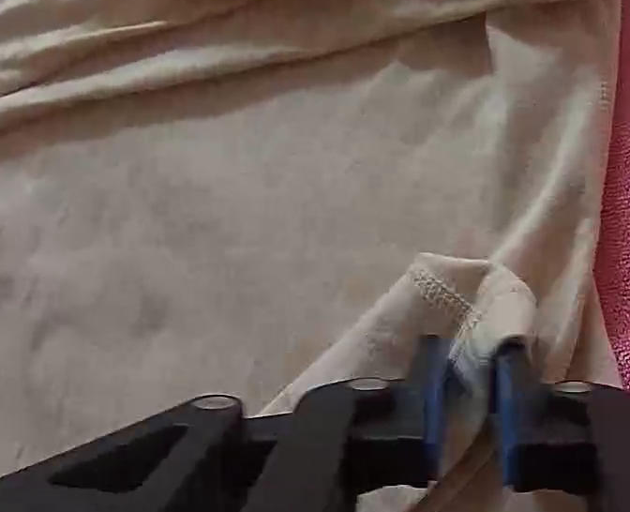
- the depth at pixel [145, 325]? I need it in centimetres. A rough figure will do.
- 24 centimetres.
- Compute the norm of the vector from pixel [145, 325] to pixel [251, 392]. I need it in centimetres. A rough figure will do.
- 5 centimetres.
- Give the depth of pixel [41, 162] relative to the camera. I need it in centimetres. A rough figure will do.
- 29 centimetres.
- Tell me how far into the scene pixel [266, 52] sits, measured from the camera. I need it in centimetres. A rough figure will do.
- 23 centimetres.
